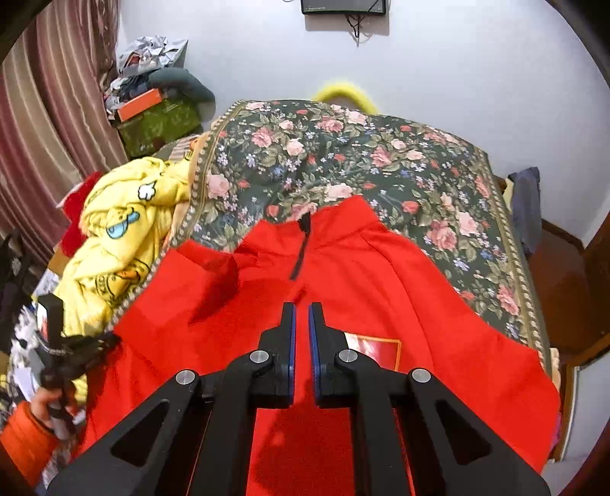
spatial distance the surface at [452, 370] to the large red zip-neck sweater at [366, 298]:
125 millimeters
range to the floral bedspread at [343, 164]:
450 millimeters
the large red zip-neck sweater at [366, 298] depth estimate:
241 millimeters
